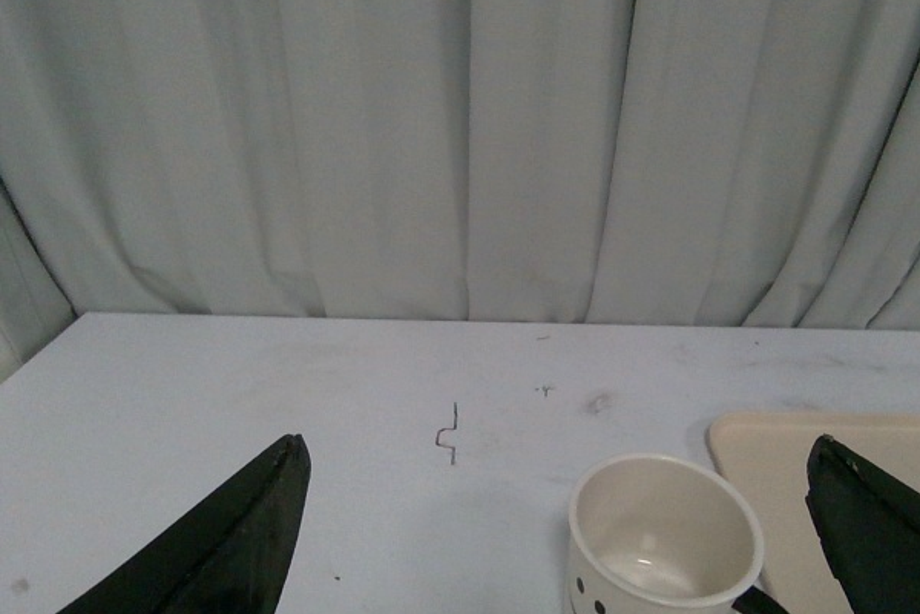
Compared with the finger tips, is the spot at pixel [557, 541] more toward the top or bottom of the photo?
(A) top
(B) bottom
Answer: B
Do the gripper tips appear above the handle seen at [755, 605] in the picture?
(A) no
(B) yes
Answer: B
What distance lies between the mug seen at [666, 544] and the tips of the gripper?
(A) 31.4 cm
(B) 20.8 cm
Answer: A
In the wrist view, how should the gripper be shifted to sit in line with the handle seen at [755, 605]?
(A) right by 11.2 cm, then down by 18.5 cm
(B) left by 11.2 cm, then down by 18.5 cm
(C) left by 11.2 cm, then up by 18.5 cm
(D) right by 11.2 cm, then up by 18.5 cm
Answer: A
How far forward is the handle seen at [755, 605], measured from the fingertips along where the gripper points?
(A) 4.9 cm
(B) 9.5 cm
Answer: B
